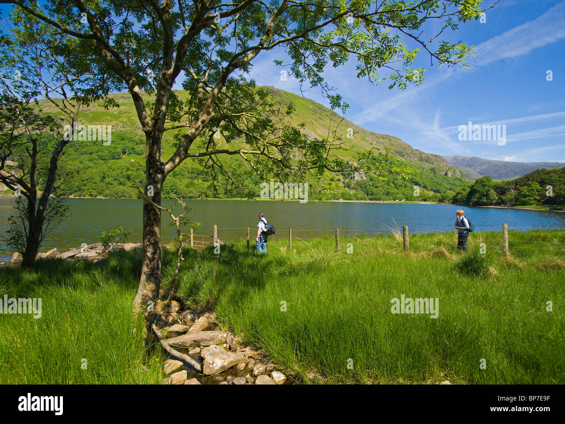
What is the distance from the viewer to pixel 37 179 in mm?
9160

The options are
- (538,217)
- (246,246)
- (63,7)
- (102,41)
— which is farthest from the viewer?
(538,217)

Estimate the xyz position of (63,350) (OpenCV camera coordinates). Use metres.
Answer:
(-2.65, 1.67, 3.02)

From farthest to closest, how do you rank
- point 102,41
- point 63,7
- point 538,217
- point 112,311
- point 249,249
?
1. point 538,217
2. point 249,249
3. point 63,7
4. point 102,41
5. point 112,311

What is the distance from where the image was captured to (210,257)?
10090 mm

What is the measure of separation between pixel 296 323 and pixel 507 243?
1133 cm

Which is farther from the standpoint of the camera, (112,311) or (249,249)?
(249,249)

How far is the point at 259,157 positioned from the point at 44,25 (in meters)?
7.92

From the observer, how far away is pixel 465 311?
4.28 m

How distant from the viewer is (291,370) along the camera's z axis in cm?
368

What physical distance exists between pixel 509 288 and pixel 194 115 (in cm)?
999

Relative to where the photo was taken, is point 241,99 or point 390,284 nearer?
point 390,284

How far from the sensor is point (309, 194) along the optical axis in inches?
257

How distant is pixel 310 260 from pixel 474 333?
17.0 feet

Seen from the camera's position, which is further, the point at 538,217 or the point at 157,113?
the point at 538,217

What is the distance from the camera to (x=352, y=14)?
18.1 ft

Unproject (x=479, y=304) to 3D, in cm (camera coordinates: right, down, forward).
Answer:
(401, 187, 502)

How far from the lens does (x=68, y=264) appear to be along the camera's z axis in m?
9.97

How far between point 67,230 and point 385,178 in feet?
136

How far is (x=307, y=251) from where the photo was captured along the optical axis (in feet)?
36.5

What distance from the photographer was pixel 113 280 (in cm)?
628

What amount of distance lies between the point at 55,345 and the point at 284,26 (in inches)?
355

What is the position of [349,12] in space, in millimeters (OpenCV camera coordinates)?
(1487, -4405, 5463)
